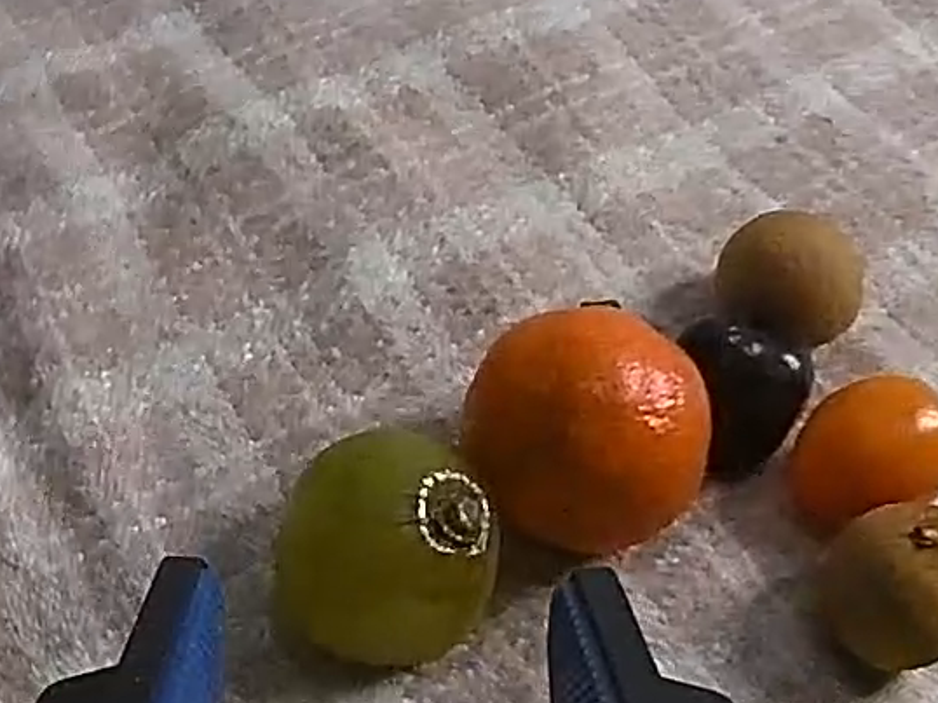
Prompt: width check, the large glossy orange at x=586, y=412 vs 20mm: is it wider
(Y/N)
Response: Y

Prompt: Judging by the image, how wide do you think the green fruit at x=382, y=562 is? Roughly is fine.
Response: 30mm

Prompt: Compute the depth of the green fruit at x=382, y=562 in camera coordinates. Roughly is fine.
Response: 141mm

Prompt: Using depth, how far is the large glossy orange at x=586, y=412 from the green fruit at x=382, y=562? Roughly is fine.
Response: 34mm

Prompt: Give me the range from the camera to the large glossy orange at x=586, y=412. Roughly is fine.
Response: 145mm

